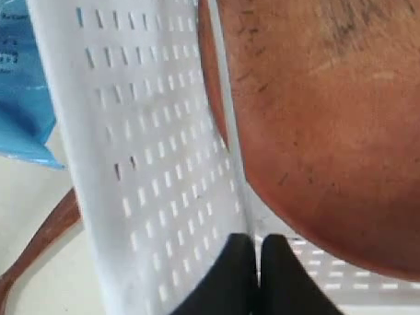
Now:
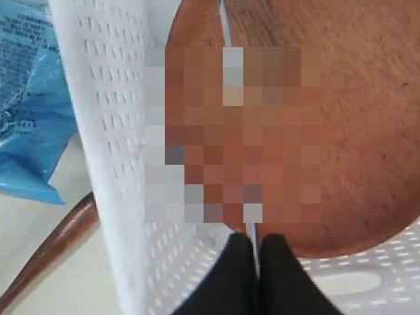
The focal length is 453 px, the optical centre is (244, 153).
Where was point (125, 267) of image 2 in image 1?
[118, 280]
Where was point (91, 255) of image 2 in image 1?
hidden
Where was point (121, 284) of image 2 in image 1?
[111, 304]
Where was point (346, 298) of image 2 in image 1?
out of view
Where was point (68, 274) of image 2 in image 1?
[87, 245]
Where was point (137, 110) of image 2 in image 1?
[154, 42]
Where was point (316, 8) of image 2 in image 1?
out of view
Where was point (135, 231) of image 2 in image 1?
[140, 223]
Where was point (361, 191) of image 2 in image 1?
out of view
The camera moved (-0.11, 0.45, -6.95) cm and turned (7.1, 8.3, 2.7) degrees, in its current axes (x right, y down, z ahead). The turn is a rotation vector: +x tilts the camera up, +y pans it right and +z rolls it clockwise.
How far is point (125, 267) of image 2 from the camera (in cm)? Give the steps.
In image 1: (118, 280)
Lens distortion: small
Corrected for the turn = (118, 280) rotated by (-7.1, -8.3, -2.7) degrees = (44, 360)
Disparity in y = 360 - 267 = 93 px
Pixels from centre = 360 - 153 = 207 px
Depth = (focal length × move down - pixels from centre × move ahead) / disparity = (453 × 0.45 - 207 × (-6.95)) / 93 = (203.85 - (-1438.65)) / 93 = 1642.5 / 93 = 17.7 cm
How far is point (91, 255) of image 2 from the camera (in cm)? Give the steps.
In image 1: hidden, so can't triangulate
Depth by eye ≈ 27.3 cm
